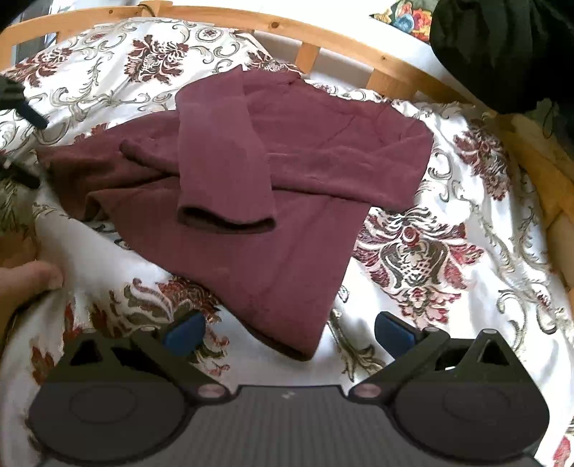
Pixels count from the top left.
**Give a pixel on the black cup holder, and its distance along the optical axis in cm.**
I don't see the black cup holder anywhere in the frame.

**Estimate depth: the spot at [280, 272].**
Roughly 18.4 cm from the viewpoint.

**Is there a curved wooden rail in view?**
Yep

